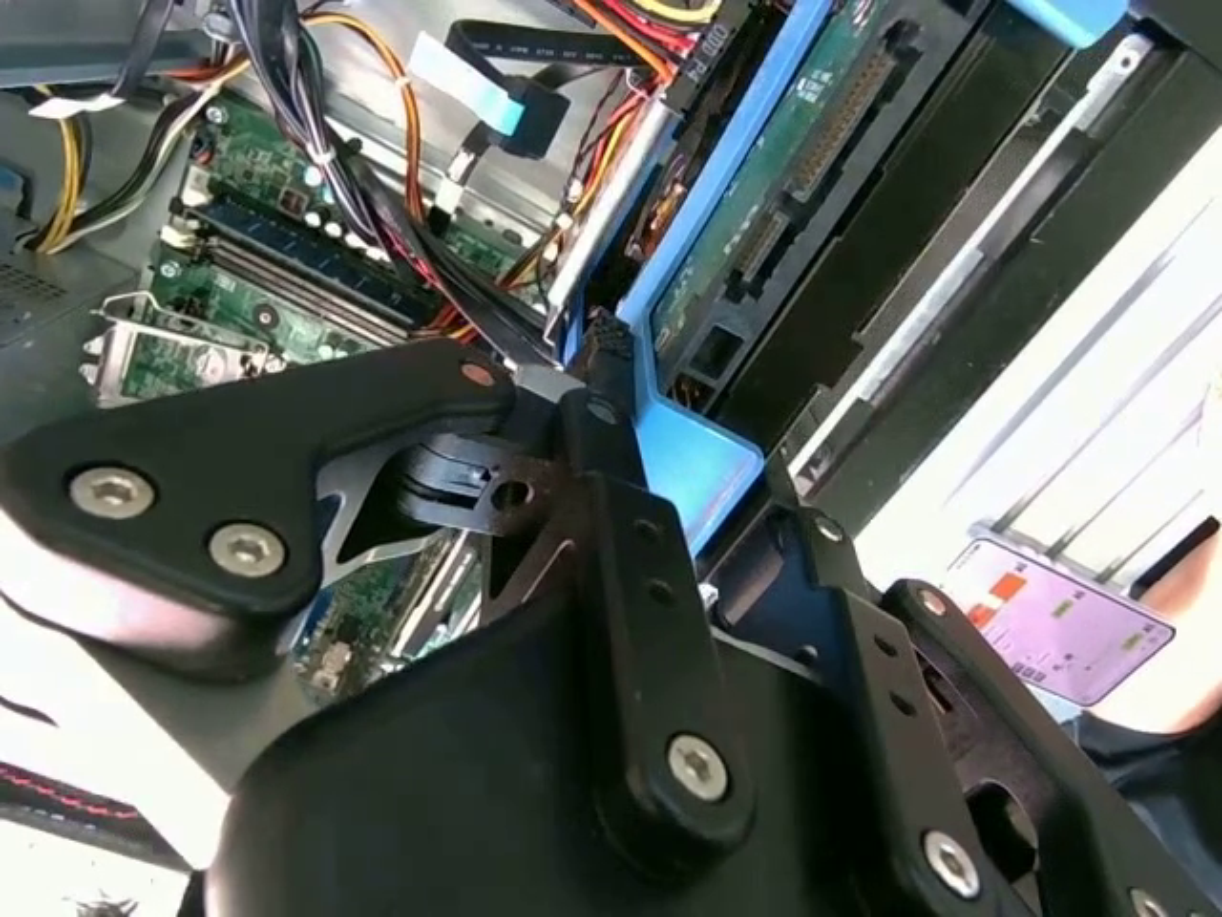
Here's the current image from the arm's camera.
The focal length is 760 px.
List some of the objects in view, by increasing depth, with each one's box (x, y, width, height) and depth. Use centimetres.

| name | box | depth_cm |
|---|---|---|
| black cable bundle | [445, 19, 198, 65] | 18.6 |
| black cable bundle | [109, 0, 67, 101] | 22.8 |
| black cable bundle | [229, 0, 317, 363] | 22.9 |
| black cable bundle | [71, 96, 124, 137] | 29.6 |
| green circuit board | [193, 94, 328, 183] | 30.7 |
| black memory slot | [185, 189, 256, 142] | 31.6 |
| black memory slot | [202, 235, 209, 111] | 31.9 |
| green circuit board | [328, 558, 84, 86] | 42.1 |

